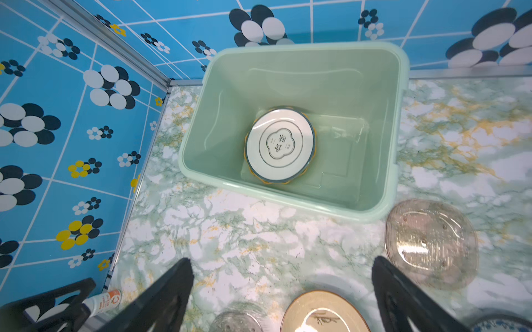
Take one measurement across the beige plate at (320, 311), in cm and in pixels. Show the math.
Physical span ≈ 13.8 cm
Edges: (286, 311), (358, 311)
Span in pixels = 358 − 286 = 72 px
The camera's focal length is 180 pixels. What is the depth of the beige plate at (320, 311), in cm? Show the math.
Depth = focal length × physical span / span in pixels = 180 × 13.8 / 72 = 34.5 cm
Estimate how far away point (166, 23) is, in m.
0.490
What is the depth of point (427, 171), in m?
0.388
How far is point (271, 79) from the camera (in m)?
0.406
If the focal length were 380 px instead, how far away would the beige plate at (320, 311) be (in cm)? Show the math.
Depth = focal length × physical span / span in pixels = 380 × 13.8 / 72 = 72.8 cm
